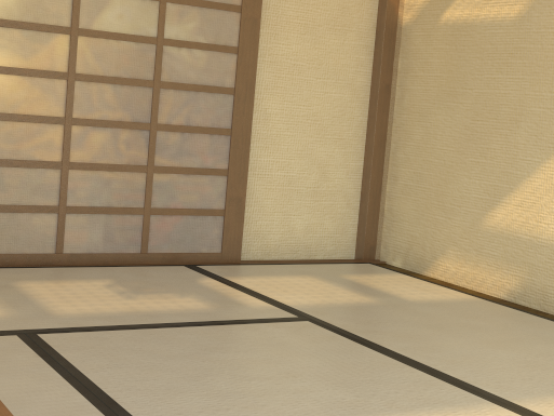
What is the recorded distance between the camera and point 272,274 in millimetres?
4107

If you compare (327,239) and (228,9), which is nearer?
(228,9)

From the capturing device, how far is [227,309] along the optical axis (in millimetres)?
3354

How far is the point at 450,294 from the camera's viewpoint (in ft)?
13.2

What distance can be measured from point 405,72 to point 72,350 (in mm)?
2545

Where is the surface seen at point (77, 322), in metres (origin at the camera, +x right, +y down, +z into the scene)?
(-0.62, 0.35, 2.98)

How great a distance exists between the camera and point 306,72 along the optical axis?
4.51 metres

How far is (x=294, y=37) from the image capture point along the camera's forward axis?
4455 mm

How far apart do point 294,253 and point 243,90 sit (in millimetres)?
865

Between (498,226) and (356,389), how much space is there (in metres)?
1.77

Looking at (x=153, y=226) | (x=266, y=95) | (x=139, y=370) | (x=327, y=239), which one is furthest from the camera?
(x=327, y=239)

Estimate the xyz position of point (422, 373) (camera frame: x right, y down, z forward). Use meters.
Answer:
(0.42, 0.47, 2.75)

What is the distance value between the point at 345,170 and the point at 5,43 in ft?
5.83

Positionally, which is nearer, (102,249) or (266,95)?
(102,249)

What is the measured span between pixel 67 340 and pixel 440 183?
2200 mm

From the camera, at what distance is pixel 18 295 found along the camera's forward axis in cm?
329

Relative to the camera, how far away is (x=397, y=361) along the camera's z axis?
2854mm

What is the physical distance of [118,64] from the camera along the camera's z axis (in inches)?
155

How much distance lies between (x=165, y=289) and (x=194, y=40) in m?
1.13

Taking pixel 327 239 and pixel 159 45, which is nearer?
pixel 159 45

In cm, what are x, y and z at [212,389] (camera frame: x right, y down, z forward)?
(-16, 46, 242)

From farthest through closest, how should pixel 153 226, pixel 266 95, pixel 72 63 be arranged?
pixel 266 95
pixel 153 226
pixel 72 63

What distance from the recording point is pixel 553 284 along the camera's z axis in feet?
12.6
